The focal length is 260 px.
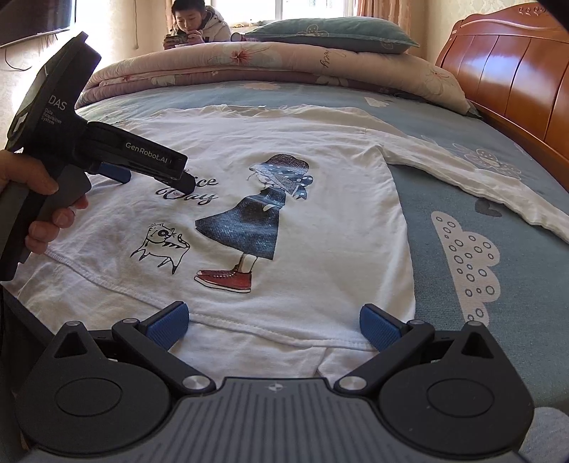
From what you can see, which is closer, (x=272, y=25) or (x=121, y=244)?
(x=121, y=244)

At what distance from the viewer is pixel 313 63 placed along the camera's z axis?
0.801m

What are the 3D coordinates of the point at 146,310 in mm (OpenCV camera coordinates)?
(-81, 41, 150)

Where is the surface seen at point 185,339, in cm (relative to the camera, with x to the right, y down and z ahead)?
(-5.0, 5.3, 13.7)

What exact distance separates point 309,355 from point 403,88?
103.4 cm

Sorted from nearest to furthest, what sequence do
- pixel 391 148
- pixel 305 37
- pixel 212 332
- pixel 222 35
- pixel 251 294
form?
pixel 212 332, pixel 251 294, pixel 391 148, pixel 305 37, pixel 222 35

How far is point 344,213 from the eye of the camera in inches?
8.70

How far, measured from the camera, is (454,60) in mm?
949

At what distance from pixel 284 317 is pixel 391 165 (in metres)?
0.253

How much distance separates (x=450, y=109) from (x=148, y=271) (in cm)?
110.6

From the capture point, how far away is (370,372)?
61mm

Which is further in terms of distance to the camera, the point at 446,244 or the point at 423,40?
the point at 423,40

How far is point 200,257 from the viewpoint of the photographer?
0.185 meters

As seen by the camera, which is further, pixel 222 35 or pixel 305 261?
pixel 222 35

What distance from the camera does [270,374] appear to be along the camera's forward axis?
4.73 inches

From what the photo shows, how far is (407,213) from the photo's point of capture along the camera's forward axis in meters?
0.229

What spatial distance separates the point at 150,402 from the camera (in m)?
0.046

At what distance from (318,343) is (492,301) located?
145 millimetres

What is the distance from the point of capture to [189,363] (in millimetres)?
125

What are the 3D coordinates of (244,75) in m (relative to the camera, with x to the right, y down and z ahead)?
(-0.122, -0.675, 0.902)

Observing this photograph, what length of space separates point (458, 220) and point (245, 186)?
0.218 m

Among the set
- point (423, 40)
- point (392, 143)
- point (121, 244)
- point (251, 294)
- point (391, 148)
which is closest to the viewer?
point (251, 294)

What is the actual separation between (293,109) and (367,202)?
330 millimetres
